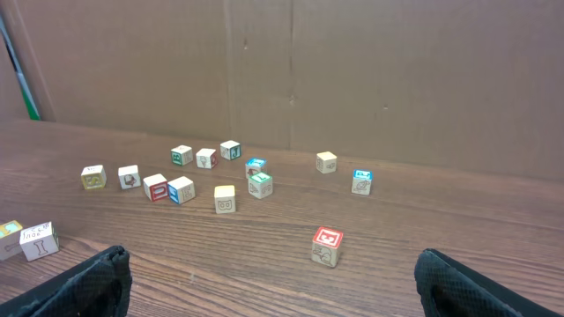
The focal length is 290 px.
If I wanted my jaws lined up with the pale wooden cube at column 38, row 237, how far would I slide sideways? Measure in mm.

290 to the left

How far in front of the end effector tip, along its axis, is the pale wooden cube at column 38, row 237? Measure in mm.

194

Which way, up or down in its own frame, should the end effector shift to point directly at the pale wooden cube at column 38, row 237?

down

